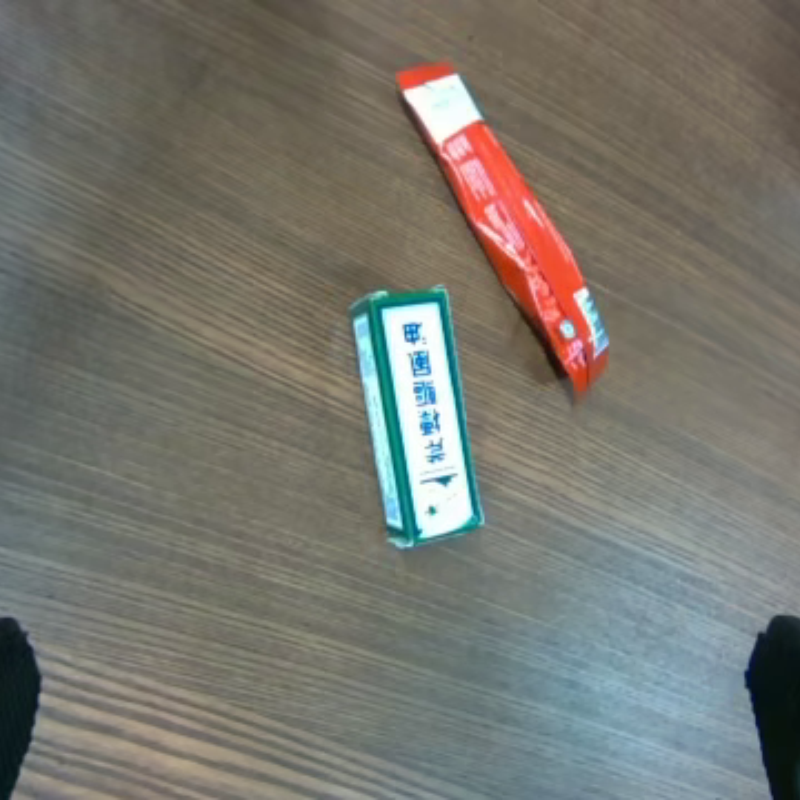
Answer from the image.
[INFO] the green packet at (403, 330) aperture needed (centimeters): 3.6
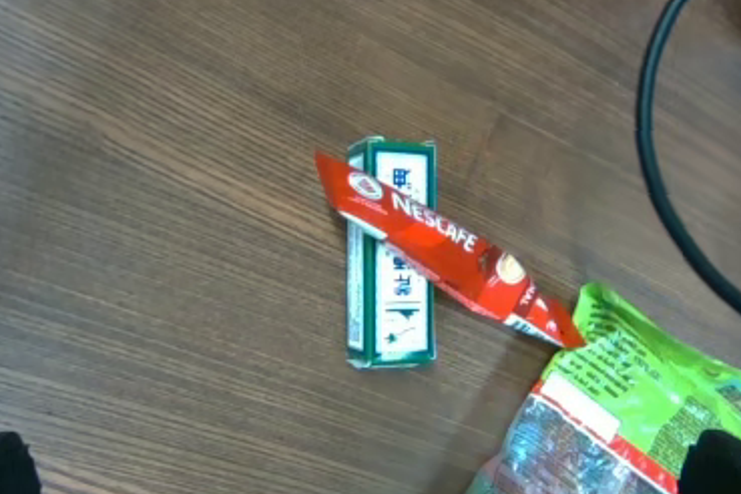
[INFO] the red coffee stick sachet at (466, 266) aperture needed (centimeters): 2.6
